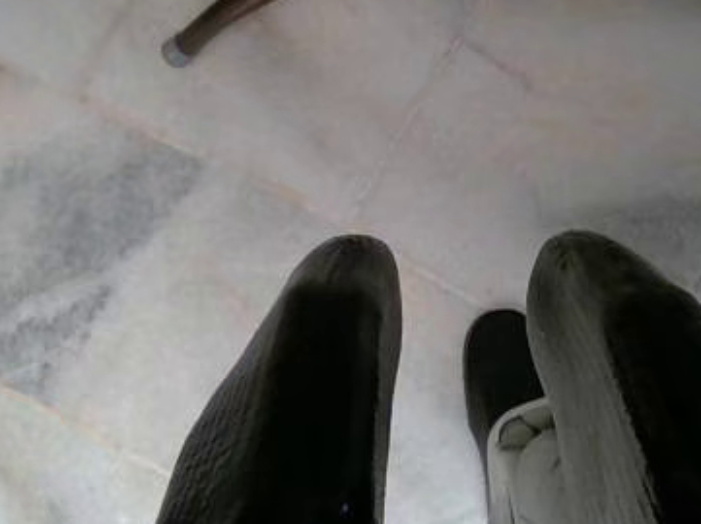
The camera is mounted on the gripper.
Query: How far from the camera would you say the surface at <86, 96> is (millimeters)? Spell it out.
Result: six hundred ninety-two millimetres
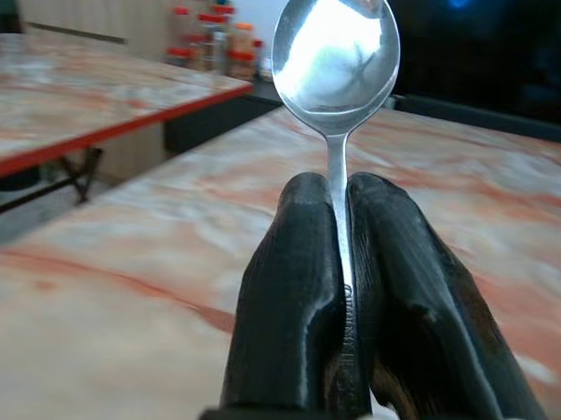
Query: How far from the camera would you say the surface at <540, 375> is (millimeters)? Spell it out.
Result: two hundred eighteen millimetres
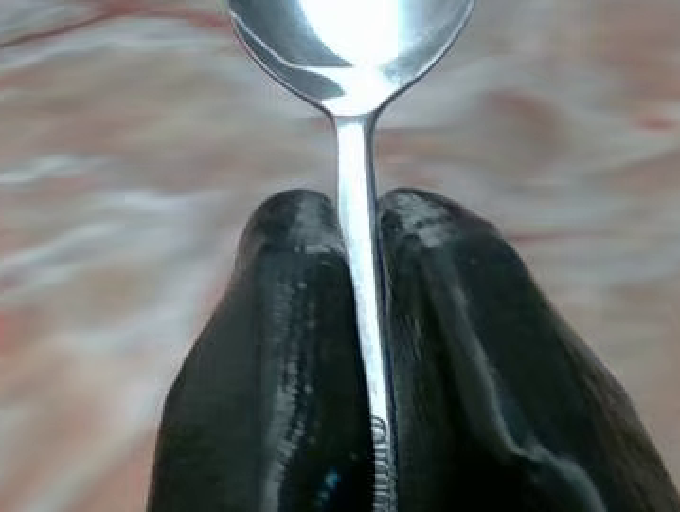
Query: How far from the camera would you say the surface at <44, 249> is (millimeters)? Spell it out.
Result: two hundred fifty millimetres
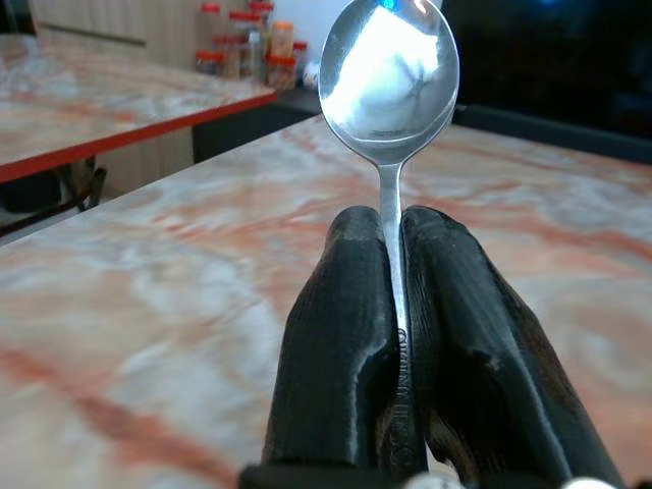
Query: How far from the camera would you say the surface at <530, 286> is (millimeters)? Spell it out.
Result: three hundred four millimetres
